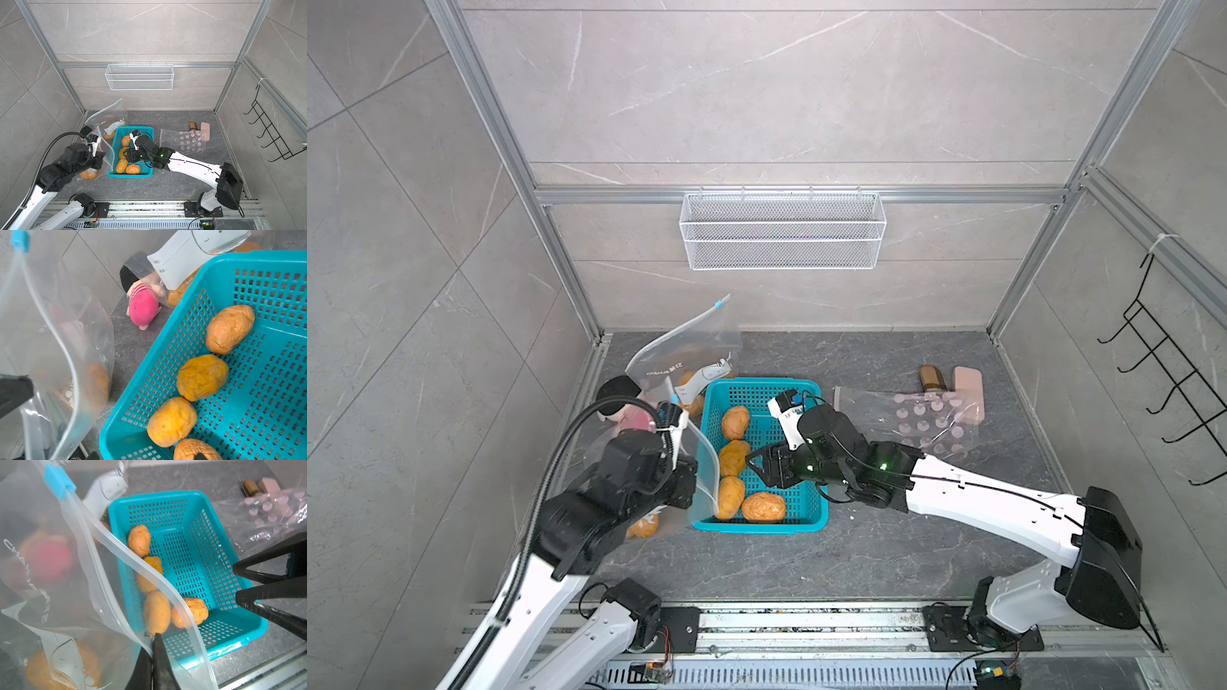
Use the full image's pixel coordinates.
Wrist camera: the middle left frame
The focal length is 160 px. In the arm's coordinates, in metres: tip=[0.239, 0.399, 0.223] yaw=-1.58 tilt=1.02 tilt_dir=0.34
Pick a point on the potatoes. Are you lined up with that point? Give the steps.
Potatoes: pixel (202, 376)
Where the gripper would land, going straight down: (211, 456)
Offset right in the picture ≈ 0.013 m, after correcting for the viewing angle (in raw pixels, the point is left of the landing spot)
Offset up in the picture ≈ 0.104 m
Picture right, in the arm's axes = (cos(yaw), sin(yaw)) = (cos(-1.58), sin(-1.58)) = (-0.009, -1.000)
Picture up, in the arm's axes = (-sin(yaw), cos(yaw)) = (1.000, -0.009)
Move = offset right · picture right + offset up · picture up = 0.013 · (-0.009, -1.000) + 0.104 · (1.000, -0.009) = (0.104, -0.014) m
Target = tip + move = (0.239, 0.399) + (0.104, -0.014) = (0.343, 0.385) m
Distance to move = √(0.104² + (-0.014)²) = 0.105 m
Lined up (within 0.02 m)? 0.105 ≥ 0.02, so no
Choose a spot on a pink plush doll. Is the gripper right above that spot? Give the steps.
Pink plush doll: pixel (143, 307)
Where the gripper would land, going straight down: (211, 456)
Offset right in the picture ≈ -0.099 m
Offset up in the picture ≈ 0.295 m
Picture right, in the arm's axes = (cos(yaw), sin(yaw)) = (cos(-1.58), sin(-1.58)) = (-0.009, -1.000)
Picture up, in the arm's axes = (-sin(yaw), cos(yaw)) = (1.000, -0.009)
Move = offset right · picture right + offset up · picture up = -0.099 · (-0.009, -1.000) + 0.295 · (1.000, -0.009) = (0.296, 0.096) m
Target = tip + move = (0.239, 0.399) + (0.296, 0.096) = (0.535, 0.495) m
Distance to move = √(0.296² + 0.096²) = 0.311 m
Lined up (within 0.02 m)? 0.311 ≥ 0.02, so no
